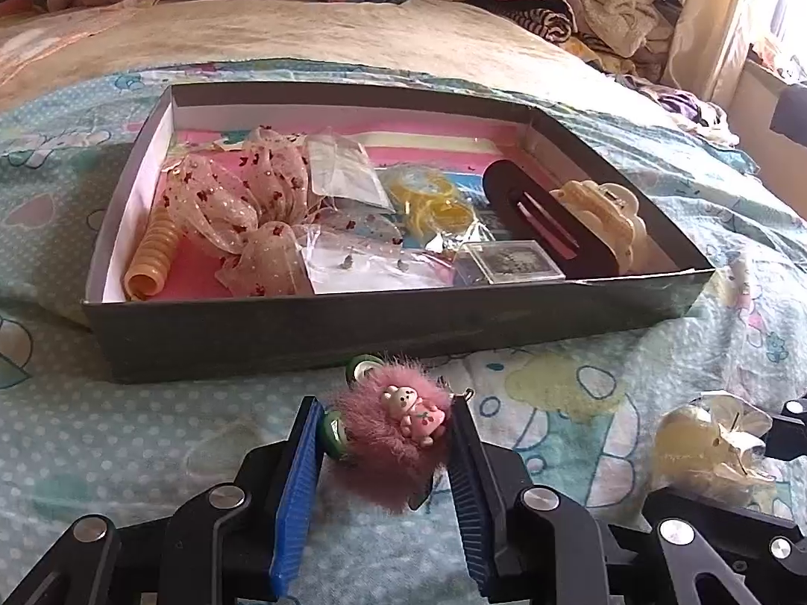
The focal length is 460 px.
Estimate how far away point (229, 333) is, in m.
0.144
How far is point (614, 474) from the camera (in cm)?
15.1
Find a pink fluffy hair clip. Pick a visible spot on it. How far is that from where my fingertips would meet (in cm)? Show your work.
Where the fingertips would meet: pixel (380, 421), depth ≈ 13.1 cm
Pink fluffy hair clip: pixel (388, 424), depth ≈ 11.0 cm
Forward = object depth − fingertip depth = 11.0 − 13.1 = -2.1 cm
Right of the fingertips ≈ 0.2 cm
Down from the fingertips ≈ -0.5 cm
Total distance = √(forward² + right² + down²) = √((-2.1)² + 0.2² + (-0.5)²) = 2.2 cm
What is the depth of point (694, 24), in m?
1.307
